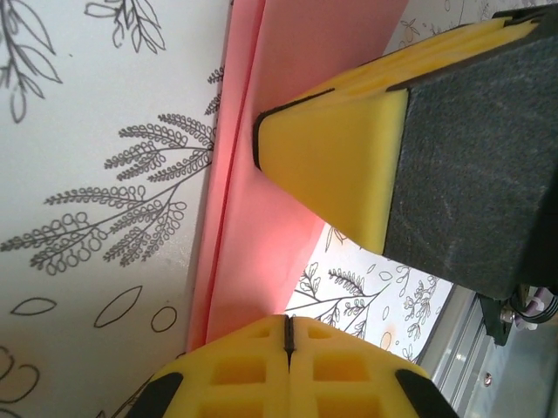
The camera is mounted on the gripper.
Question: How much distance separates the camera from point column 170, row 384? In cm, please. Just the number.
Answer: 6.0

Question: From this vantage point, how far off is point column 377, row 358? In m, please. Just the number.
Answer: 0.067

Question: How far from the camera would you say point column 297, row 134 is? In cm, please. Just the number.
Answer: 7.8

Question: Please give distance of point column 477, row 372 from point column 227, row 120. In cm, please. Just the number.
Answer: 27.3

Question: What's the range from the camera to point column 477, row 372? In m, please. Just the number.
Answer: 0.252

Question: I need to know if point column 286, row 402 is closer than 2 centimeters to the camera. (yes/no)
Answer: no

